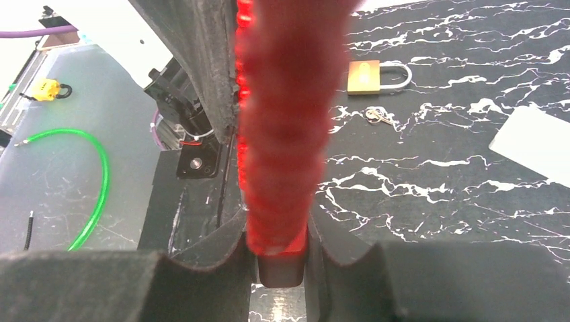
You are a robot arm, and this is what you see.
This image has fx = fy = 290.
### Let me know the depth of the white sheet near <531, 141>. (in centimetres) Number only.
35.9

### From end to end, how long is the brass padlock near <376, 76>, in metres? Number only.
0.099

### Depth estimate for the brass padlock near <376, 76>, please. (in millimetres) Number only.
465

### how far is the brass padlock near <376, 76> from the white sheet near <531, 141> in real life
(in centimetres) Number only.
22.2

